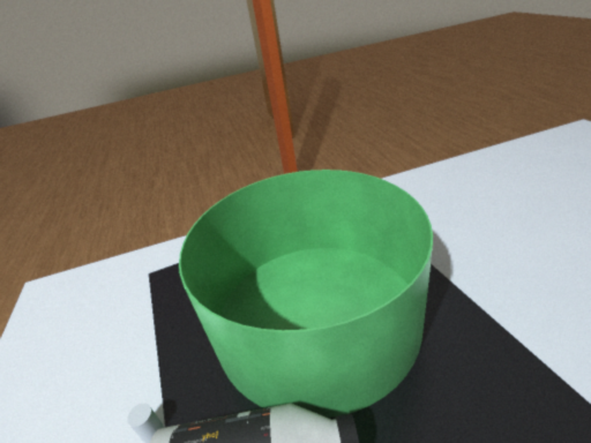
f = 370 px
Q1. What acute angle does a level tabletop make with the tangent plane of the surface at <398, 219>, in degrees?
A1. approx. 89°

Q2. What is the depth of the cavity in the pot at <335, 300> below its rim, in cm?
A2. approx. 12 centimeters

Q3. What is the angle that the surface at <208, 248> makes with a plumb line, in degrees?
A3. approx. 1°

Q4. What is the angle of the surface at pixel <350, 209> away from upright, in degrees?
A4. approx. 1°

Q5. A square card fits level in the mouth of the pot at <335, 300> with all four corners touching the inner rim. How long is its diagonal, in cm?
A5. approx. 23 centimeters

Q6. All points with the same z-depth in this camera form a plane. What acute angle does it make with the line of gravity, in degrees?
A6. approx. 35°

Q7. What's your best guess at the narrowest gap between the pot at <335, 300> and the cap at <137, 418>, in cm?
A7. approx. 7 centimeters

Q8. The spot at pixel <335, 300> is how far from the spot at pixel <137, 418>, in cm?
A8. approx. 23 centimeters

